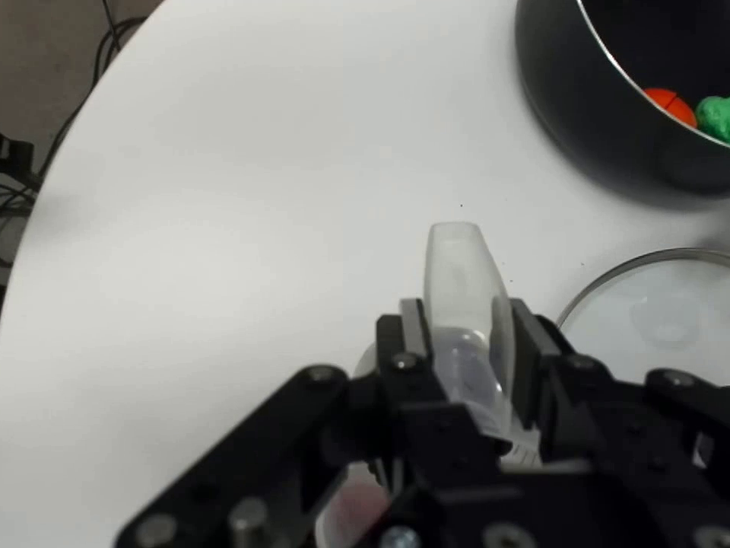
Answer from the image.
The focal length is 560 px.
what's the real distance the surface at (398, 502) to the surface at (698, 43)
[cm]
48.5 centimeters
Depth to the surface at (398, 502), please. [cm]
9.4 centimeters
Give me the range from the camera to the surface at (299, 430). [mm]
104 millimeters
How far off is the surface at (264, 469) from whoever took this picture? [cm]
9.4 centimeters
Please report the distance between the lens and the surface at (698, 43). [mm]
443 millimeters
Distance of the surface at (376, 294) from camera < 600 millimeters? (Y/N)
Y
